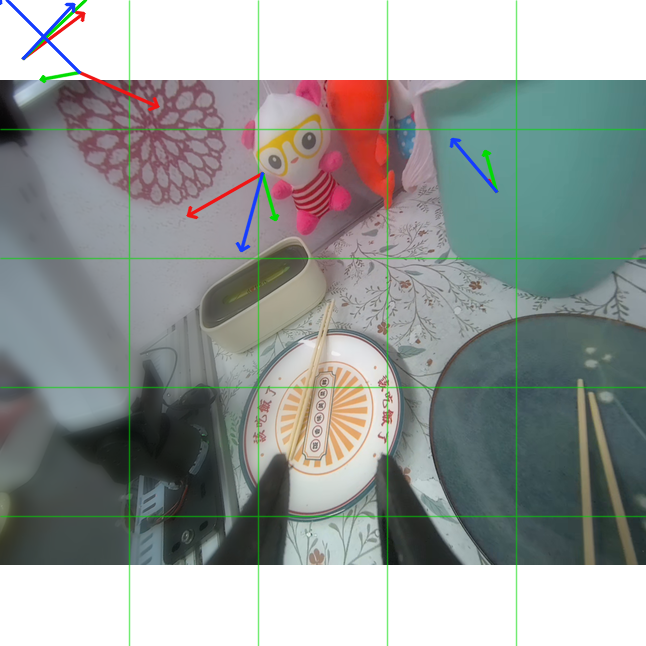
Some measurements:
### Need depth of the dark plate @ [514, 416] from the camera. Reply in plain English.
The dark plate @ [514, 416] sits 9.2 inches from the camera.

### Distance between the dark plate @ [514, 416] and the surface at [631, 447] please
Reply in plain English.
The dark plate @ [514, 416] and the surface at [631, 447] are 2.8 inches apart.

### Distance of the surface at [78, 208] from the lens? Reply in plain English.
The camera is separated from the surface at [78, 208] by 17.1 inches.

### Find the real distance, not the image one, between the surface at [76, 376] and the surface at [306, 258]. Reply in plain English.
Measured point to point, the surface at [76, 376] and the surface at [306, 258] are 11.6 inches apart.

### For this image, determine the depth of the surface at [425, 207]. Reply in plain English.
The distance from the camera to the surface at [425, 207] is 18.6 inches.

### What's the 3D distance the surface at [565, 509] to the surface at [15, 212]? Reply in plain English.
From the surface at [565, 509] to the surface at [15, 212] it is 16.2 inches.

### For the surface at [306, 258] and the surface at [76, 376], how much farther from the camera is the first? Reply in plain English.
From the viewpoint, the surface at [306, 258] is farther than the surface at [76, 376] by approximately 7.8 inches.

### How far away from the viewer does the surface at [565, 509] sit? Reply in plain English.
The z-distance from the camera to the surface at [565, 509] is 7.5 inches.

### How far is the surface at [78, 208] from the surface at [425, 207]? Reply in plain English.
The 3D distance between the surface at [78, 208] and the surface at [425, 207] comes to 22.3 inches.

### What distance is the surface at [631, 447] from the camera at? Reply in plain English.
The photo places the surface at [631, 447] at a depth of 7.6 inches.

